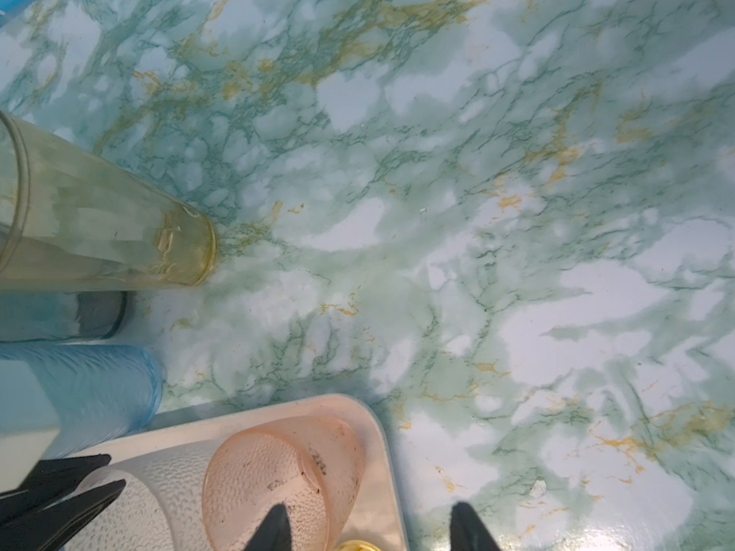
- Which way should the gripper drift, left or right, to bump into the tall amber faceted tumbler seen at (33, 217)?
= left
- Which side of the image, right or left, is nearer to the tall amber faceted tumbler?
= left
